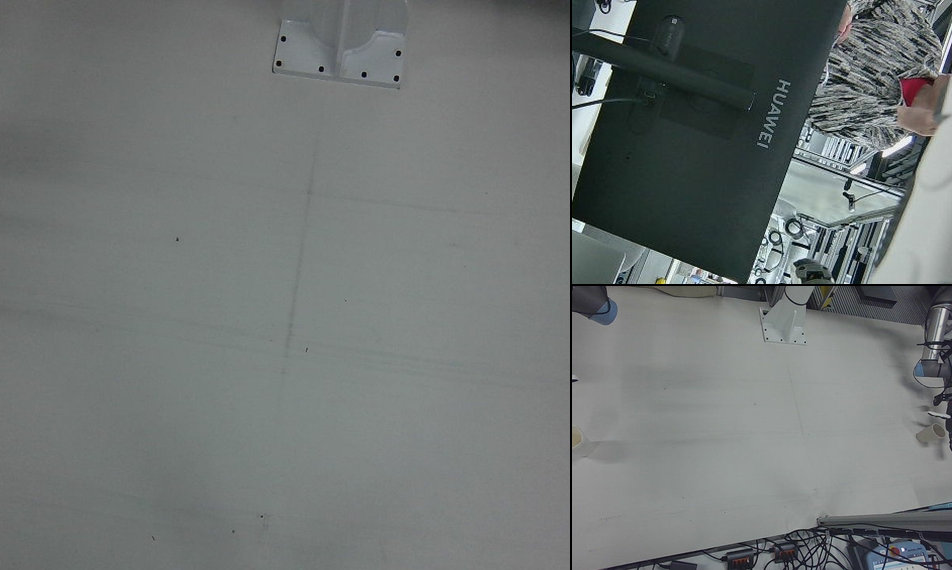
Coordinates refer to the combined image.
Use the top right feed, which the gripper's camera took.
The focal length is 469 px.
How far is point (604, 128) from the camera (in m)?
0.755
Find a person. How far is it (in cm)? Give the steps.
Position in the image: (880, 48)
Endpoints: (863, 144), (912, 5)
Apparent size = sqrt((912 - 863)**2 + (144 - 5)**2) = 147 px
Actual size ~ 43.5 cm
Depth = focal length * actual size / apparent size = 469 * 43.5 / 147 = 138.8 cm
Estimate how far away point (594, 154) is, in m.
0.760
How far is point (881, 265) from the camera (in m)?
0.092
